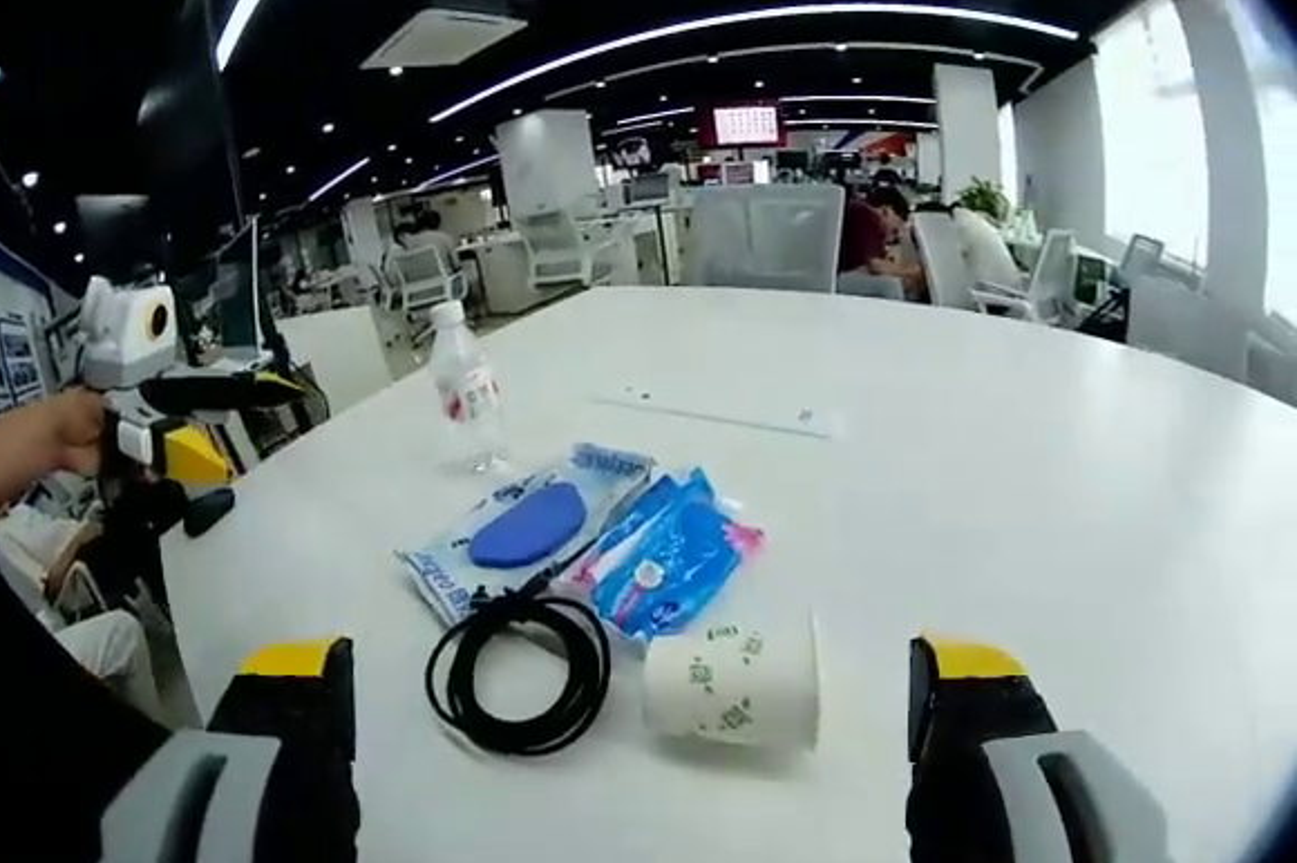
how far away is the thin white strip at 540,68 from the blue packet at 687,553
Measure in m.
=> around 5.077 m
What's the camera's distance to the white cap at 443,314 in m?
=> around 0.433 m
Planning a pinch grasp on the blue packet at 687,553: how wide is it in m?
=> around 0.065 m
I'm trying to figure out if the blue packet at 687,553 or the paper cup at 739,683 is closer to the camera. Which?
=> the paper cup
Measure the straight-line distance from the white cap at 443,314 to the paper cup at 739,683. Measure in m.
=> around 0.405 m
